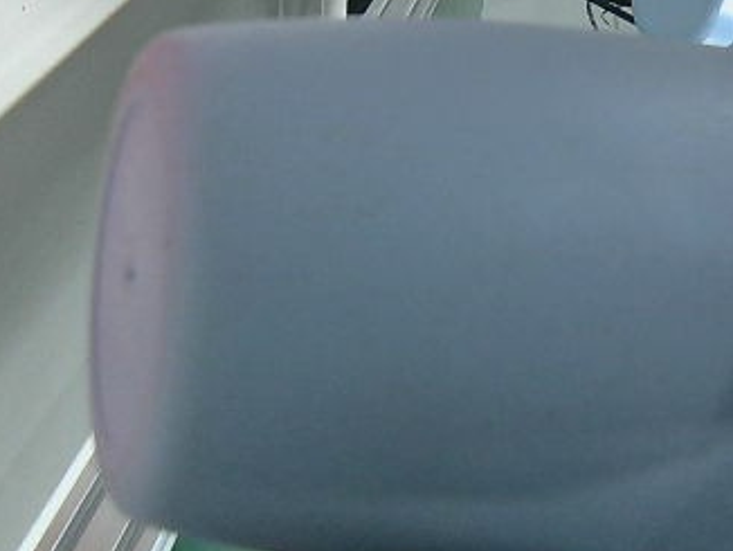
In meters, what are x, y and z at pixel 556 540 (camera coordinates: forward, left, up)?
(0.096, -0.018, -0.025)

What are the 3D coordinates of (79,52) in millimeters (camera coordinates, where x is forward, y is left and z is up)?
(692, 180, 141)

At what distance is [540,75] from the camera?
0.10 meters

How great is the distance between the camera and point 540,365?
9.2cm

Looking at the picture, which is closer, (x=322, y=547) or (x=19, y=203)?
(x=322, y=547)

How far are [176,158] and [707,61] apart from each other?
2.06 inches

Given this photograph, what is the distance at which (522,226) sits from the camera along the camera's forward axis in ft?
0.30

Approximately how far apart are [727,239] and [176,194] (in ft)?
0.16

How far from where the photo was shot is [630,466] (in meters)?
0.09

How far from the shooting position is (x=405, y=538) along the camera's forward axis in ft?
0.33

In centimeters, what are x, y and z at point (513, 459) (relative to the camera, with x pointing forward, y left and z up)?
(9.4, -1.3, -1.7)

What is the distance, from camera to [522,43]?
10.1cm

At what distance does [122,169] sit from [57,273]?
2.104ft

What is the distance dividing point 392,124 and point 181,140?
0.76 inches

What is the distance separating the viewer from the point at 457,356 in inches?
3.64

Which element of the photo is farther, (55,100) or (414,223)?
(55,100)

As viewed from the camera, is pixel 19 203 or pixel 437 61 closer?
pixel 437 61

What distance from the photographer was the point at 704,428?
0.09 meters

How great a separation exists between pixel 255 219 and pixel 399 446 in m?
0.02

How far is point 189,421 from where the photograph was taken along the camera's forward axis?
3.72 inches

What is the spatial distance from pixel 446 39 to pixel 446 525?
4.7cm
